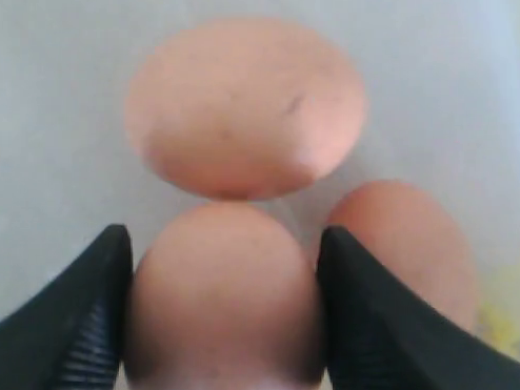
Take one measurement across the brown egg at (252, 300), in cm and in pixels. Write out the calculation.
Real size ~ 3.5 cm
Endpoints: (130, 300), (319, 300)
Apparent size = 319 - 130 = 189 px
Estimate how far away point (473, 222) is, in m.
0.179
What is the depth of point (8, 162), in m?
0.143
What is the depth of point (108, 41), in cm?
14.2
